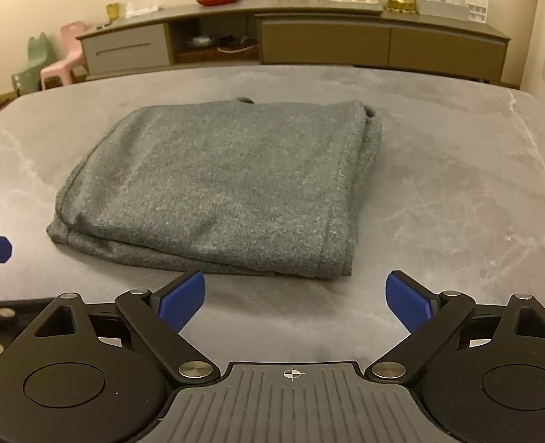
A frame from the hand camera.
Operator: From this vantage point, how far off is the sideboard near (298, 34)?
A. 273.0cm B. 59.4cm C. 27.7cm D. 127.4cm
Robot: D. 127.4cm
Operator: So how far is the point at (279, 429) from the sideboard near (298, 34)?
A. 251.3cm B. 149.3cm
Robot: B. 149.3cm
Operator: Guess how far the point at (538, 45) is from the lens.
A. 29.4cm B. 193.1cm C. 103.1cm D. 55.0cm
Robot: C. 103.1cm
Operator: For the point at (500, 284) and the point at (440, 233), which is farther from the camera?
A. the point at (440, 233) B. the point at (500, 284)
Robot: A. the point at (440, 233)
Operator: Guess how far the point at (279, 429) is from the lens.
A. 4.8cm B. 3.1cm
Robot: A. 4.8cm
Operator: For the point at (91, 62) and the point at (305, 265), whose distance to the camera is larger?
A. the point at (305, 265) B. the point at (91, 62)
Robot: B. the point at (91, 62)
